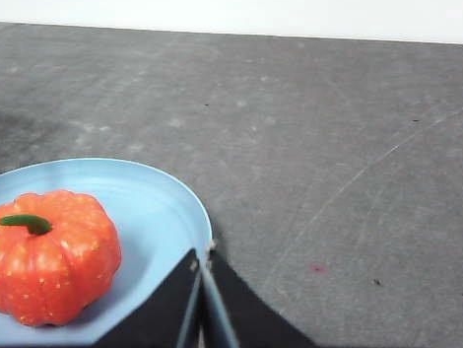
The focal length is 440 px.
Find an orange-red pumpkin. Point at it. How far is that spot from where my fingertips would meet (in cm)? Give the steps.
Where the fingertips would meet: pixel (201, 259), depth ~ 13.4 cm
Orange-red pumpkin: pixel (47, 256), depth ~ 23.2 cm
Forward = object depth - fingertip depth = 23.2 - 13.4 = 9.8 cm
Right of the fingertips ~ -8.0 cm
Down from the fingertips ~ 1.7 cm
Straight-line distance = sqrt(forward**2 + right**2 + down**2) = sqrt(9.8**2 + (-8.0)**2 + 1.7**2) = 12.8 cm
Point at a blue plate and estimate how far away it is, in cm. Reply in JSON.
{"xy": [145, 199], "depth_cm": 34.7}
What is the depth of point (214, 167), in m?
0.402
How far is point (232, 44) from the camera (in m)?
0.700
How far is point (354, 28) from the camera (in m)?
0.707
